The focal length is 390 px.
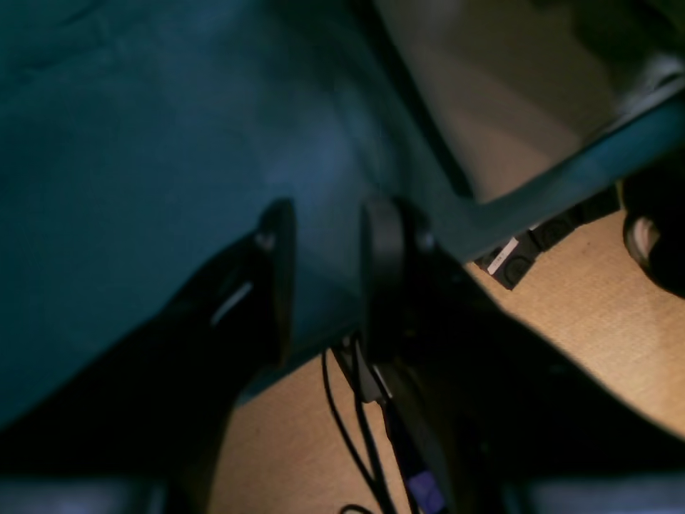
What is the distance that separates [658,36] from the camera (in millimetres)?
178

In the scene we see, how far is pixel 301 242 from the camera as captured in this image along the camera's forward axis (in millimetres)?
192

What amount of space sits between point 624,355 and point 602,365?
0.068 meters

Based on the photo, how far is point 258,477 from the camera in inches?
38.49

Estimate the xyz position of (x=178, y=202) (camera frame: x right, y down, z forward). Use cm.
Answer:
(-8.0, -2.7, 18.9)

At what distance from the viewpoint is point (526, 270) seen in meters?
1.029

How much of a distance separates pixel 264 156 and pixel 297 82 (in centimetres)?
4.0

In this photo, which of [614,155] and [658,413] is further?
[658,413]

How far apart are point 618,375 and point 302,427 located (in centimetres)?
86.9

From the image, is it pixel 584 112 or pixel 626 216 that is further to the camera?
pixel 626 216

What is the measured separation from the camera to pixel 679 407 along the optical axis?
1.068 meters

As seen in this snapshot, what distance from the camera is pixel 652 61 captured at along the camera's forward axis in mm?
180

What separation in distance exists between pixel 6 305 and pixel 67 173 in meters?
0.071

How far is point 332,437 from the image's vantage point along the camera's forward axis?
3.215ft

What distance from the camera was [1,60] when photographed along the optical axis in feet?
0.603

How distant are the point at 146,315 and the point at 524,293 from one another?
1.035 meters

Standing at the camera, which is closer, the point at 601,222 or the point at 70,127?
the point at 70,127

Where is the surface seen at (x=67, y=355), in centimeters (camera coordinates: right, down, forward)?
(-13.6, 4.9, 18.9)

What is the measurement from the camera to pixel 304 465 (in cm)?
98.1

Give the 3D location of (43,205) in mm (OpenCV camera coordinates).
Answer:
(-145, -25, 187)

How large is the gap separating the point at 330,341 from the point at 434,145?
0.110 meters
